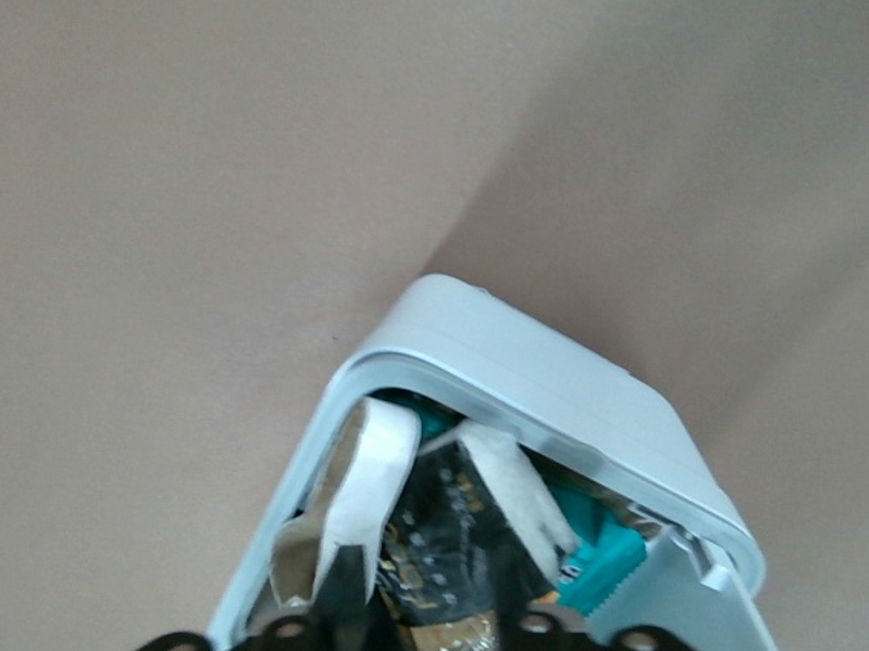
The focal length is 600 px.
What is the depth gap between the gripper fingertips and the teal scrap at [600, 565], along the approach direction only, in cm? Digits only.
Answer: 3.9
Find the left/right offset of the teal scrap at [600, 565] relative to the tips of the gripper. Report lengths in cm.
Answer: 5.8 right
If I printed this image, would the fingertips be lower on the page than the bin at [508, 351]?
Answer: yes
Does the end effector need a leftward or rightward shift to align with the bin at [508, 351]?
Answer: right
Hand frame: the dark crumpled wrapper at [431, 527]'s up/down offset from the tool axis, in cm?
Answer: 0.7 up
